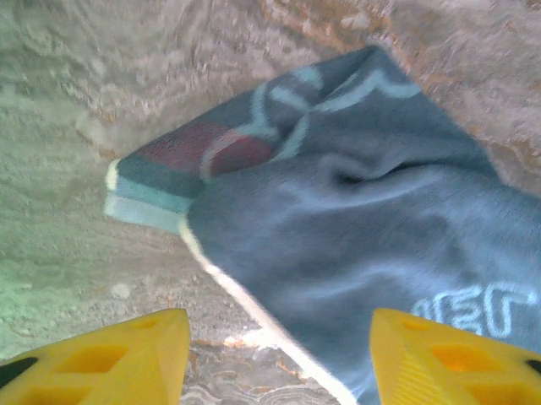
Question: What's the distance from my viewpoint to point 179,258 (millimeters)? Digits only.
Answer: 199

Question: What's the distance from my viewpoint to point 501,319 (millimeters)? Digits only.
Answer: 212

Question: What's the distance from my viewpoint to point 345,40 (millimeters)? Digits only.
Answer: 186

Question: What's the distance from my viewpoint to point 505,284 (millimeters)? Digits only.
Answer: 203

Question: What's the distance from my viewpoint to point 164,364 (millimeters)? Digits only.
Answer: 76

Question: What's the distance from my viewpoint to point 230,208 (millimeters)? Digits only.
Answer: 163

